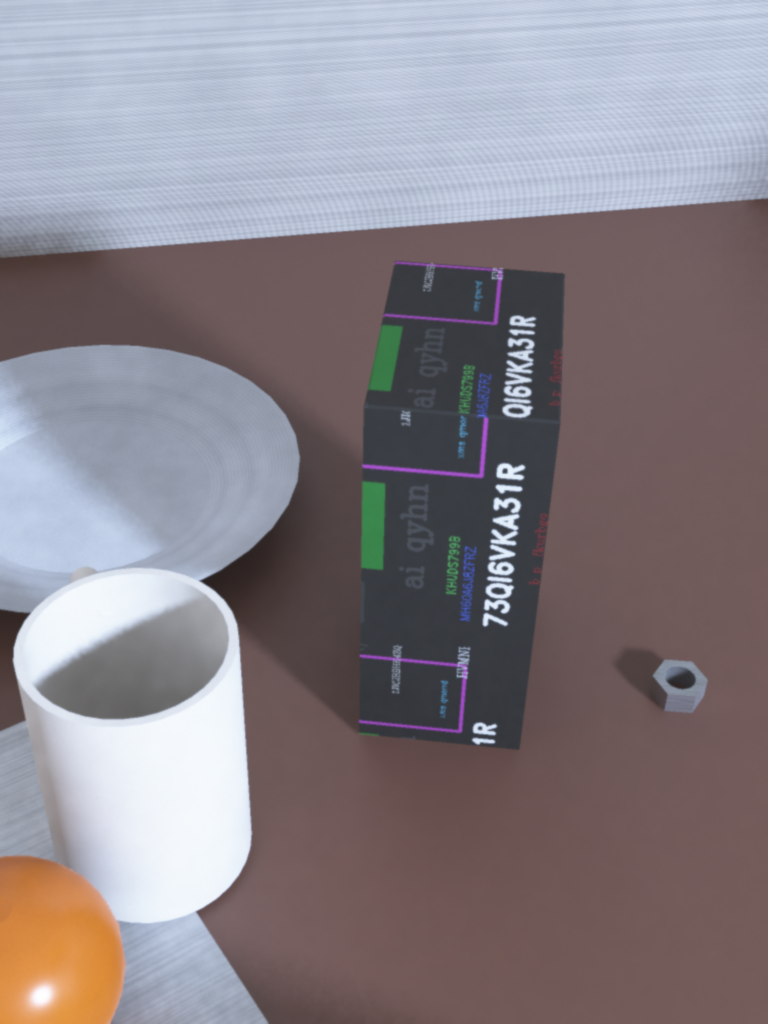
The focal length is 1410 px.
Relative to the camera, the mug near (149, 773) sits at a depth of 43.7 cm.
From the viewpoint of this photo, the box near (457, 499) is 47.5 cm away.
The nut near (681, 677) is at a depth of 57.9 cm.
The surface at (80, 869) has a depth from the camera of 47.7 cm.
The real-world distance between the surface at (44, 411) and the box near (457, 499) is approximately 30.6 cm.
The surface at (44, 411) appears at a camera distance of 70.6 cm.
